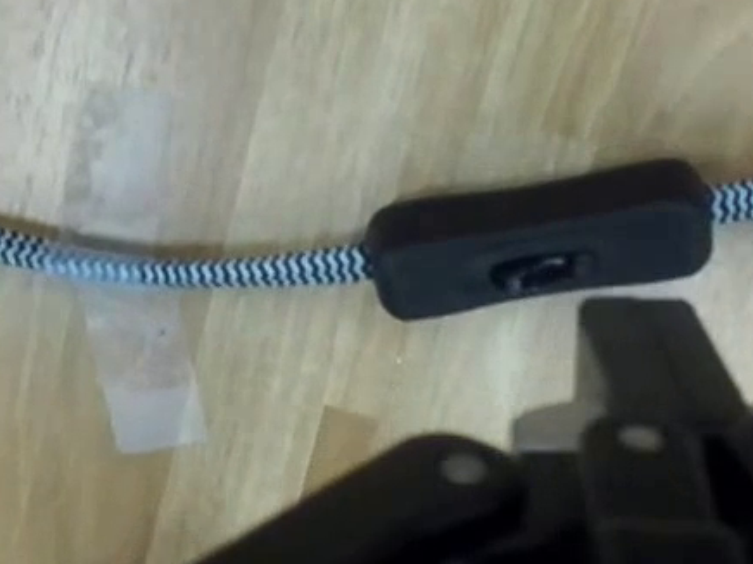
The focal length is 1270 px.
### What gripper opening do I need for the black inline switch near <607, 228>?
1.8 centimetres.

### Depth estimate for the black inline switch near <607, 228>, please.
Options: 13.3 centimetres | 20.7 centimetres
20.7 centimetres

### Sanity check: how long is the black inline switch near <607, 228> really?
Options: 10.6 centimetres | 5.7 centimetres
5.7 centimetres

